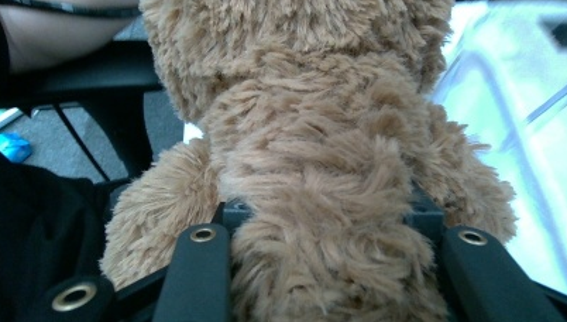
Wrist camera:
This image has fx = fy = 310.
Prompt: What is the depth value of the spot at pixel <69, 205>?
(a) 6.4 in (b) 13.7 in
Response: (b) 13.7 in

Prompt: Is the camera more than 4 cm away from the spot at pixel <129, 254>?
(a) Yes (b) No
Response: (a) Yes

